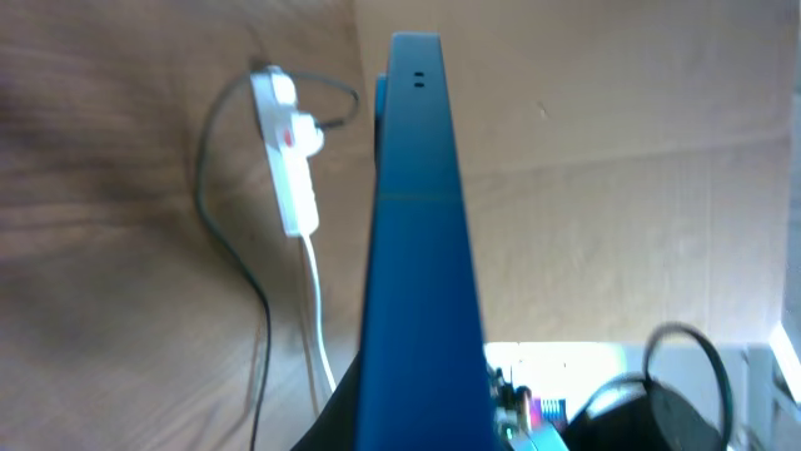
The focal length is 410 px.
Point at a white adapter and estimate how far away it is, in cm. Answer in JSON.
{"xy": [290, 132], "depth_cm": 47.0}
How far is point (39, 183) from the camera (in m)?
0.256
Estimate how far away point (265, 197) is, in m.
0.495
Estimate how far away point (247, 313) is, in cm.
44.2
